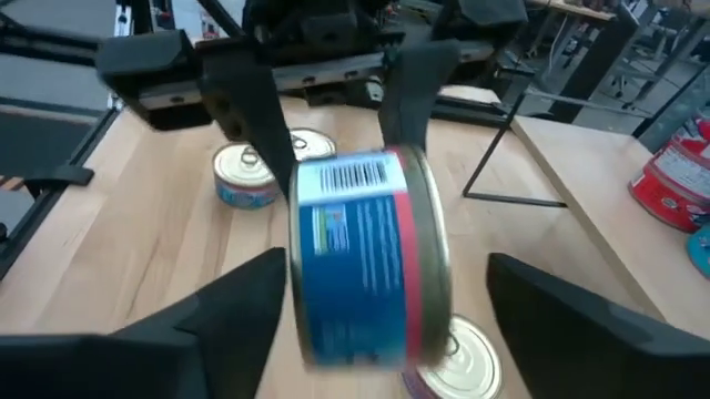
[INFO] depth difference (the point at (671, 121) farther than the point at (10, 309)): 87.9 cm
[INFO] closer to camera (the point at (304, 184) vs the point at (660, 266)): the point at (304, 184)
[INFO] the point at (119, 316)/the point at (196, 65) farther from lens: the point at (119, 316)
[INFO] viewer distance to the point at (10, 177): 141.8 cm
